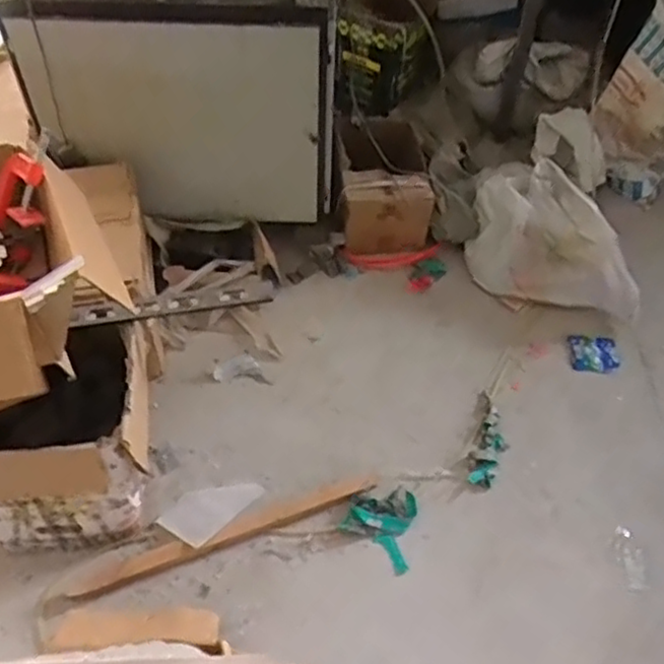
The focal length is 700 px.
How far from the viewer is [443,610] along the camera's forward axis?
1449 mm

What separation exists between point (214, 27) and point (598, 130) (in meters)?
1.187

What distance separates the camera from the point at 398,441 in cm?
166.1

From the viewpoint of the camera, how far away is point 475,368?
1842 millimetres

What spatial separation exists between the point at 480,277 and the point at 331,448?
69.6 centimetres

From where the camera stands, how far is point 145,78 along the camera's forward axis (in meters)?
1.605

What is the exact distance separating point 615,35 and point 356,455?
1382 millimetres

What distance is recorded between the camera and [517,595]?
4.731 feet

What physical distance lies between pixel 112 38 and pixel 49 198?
1.797ft

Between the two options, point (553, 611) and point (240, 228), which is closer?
point (553, 611)

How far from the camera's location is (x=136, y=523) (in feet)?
4.933

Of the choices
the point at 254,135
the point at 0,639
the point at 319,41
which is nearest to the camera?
the point at 0,639

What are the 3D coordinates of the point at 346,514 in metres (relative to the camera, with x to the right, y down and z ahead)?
(0.033, 0.402, 1.556)

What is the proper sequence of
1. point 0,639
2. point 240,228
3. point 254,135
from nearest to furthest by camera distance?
point 0,639
point 254,135
point 240,228

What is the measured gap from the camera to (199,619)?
1.292 metres

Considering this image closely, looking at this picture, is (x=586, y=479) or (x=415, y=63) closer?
(x=586, y=479)

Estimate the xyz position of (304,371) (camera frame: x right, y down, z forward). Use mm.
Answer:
(-71, 100, 1796)

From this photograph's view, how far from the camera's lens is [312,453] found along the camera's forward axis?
169.9 cm

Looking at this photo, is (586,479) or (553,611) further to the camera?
(586,479)

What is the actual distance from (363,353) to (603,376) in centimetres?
61.3

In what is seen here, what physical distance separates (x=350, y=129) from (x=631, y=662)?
5.159 feet

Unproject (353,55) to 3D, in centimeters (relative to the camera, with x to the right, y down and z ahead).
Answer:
(7.1, -89.2, 224.8)

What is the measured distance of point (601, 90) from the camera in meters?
2.012
